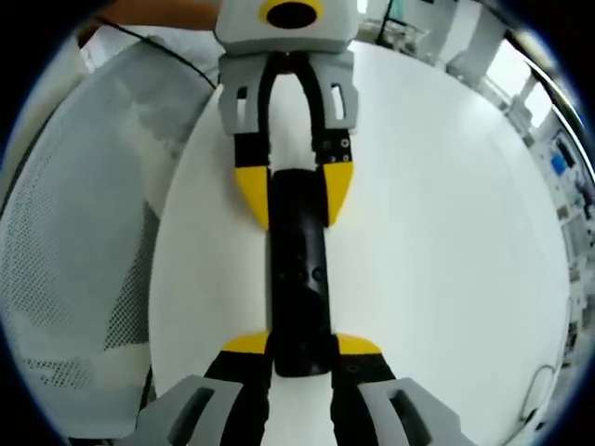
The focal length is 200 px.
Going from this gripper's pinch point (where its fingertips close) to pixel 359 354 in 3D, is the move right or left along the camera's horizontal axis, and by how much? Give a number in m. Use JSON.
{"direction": "right", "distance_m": 0.017}

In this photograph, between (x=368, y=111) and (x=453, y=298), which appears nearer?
(x=453, y=298)

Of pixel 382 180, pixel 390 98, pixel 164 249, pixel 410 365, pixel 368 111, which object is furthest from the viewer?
pixel 390 98

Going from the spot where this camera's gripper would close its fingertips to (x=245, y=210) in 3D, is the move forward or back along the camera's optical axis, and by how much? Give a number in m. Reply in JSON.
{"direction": "forward", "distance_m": 0.023}

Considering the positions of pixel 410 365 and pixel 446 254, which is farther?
pixel 446 254

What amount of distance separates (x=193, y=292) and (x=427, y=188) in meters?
0.23

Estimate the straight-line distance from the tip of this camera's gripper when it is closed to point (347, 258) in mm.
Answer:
49

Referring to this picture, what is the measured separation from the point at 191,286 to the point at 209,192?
8.1 centimetres

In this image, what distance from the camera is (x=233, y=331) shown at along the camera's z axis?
120 mm

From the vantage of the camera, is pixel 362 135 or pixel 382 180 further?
pixel 362 135

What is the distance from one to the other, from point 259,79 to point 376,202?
0.436 feet

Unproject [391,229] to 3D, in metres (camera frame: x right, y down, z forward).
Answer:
(0.077, -0.007, 0.151)

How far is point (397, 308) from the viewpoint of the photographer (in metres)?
0.13

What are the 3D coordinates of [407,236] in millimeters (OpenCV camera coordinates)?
(93, -1, 150)

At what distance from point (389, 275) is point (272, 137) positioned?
16.7cm

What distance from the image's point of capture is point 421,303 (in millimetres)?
131

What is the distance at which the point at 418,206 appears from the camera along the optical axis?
0.16 meters

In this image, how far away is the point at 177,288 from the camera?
12.7 cm

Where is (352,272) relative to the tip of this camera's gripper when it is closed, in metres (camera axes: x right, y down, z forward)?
(0.028, -0.030, 0.010)

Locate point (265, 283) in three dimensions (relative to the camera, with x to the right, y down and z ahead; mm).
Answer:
(-23, 32, 133)

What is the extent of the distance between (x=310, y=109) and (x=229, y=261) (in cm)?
12.3

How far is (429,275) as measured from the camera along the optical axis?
0.14 m

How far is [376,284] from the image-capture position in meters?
0.14

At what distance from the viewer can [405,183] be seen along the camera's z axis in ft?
0.55

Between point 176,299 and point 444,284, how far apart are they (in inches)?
8.81

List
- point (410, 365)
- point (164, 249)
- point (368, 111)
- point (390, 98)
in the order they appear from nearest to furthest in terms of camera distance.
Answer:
1. point (410, 365)
2. point (164, 249)
3. point (368, 111)
4. point (390, 98)

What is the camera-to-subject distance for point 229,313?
124 millimetres
